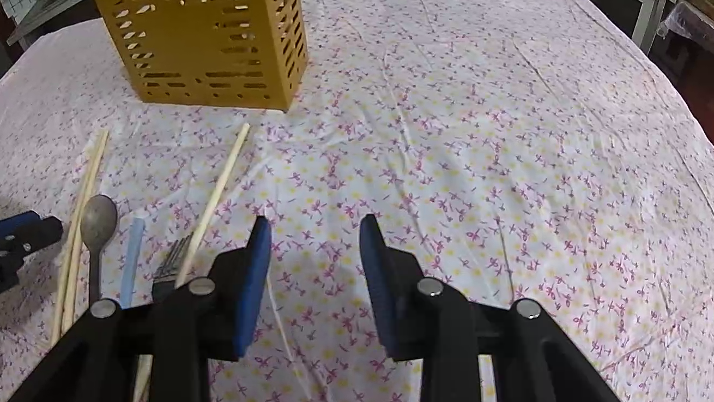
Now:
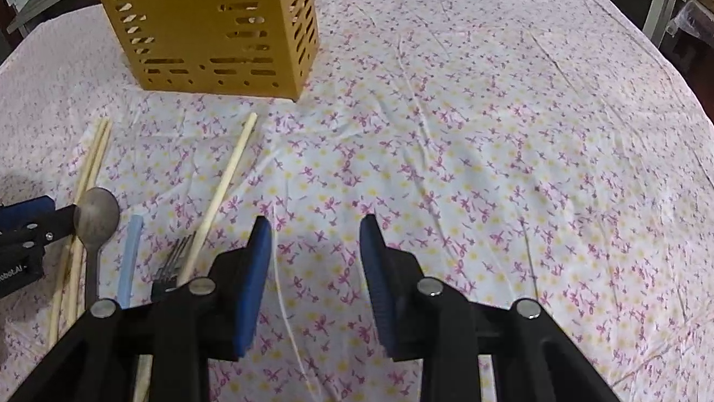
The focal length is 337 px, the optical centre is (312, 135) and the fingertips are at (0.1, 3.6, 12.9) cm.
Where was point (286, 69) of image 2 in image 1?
[276, 82]
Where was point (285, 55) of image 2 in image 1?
[274, 70]
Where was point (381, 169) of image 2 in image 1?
[364, 174]
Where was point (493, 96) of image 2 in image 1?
[472, 103]
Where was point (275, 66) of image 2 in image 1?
[266, 80]
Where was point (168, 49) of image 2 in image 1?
[166, 64]
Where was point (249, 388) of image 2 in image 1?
[241, 375]
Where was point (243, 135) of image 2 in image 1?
[237, 144]
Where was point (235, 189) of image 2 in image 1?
[229, 193]
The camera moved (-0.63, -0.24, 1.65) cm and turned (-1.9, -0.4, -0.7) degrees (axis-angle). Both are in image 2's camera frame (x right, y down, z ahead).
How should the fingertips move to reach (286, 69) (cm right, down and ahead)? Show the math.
Same point in image 1: (276, 82)
Lens distortion: small
Corrected for the turn = (276, 82) rotated by (1.9, 0.4, 0.7) degrees = (279, 70)
Shift in x = 279 − 286 = -7 px, too small to triangulate
Estimated depth ≈ 22.7 cm
Right of the camera = (x − centre x) × depth ÷ focal length = (286 − 312) × 22.7 ÷ 337 = -1.8 cm
Down from the camera = (y − centre y) × depth ÷ focal length = (69 − 135) × 22.7 ÷ 337 = -4.4 cm
Offset = (right, down, depth) − fingertips = (-1.8, -4.4, 22.7) − (0.1, 3.6, 12.9) = (-1.9, -8.0, 9.8) cm
Between the fingers? no
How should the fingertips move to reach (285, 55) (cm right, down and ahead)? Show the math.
Same point in image 1: (274, 70)
Lens distortion: small
Corrected for the turn = (274, 70) rotated by (1.9, 0.4, 0.7) degrees = (277, 58)
Shift in x = 277 − 285 = -8 px, too small to triangulate
Estimated depth ≈ 21.9 cm
Right of the camera = (x − centre x) × depth ÷ focal length = (285 − 312) × 21.9 ÷ 337 = -1.8 cm
Down from the camera = (y − centre y) × depth ÷ focal length = (55 − 135) × 21.9 ÷ 337 = -5.2 cm
Offset = (right, down, depth) − fingertips = (-1.8, -5.2, 21.9) − (0.1, 3.6, 12.9) = (-1.9, -8.8, 9.0) cm
Between the fingers? no
